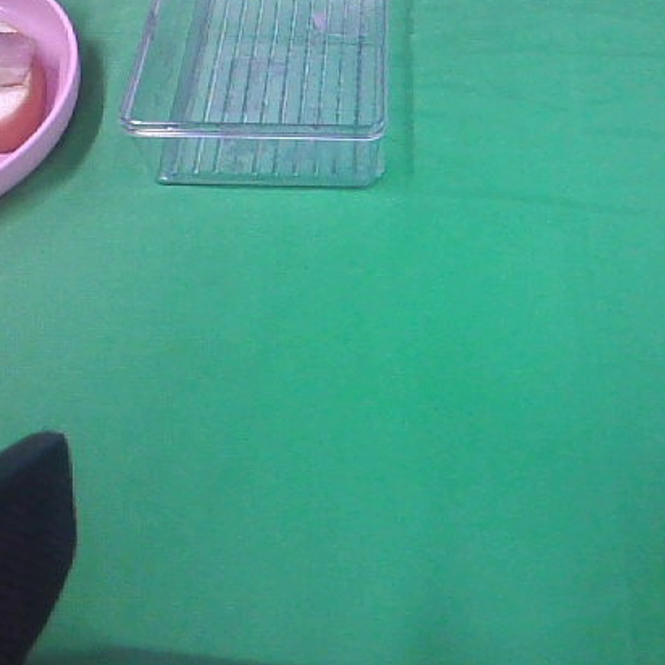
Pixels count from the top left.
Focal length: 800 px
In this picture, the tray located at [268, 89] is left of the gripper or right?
left
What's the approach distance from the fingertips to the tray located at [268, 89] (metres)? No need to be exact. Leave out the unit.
0.38
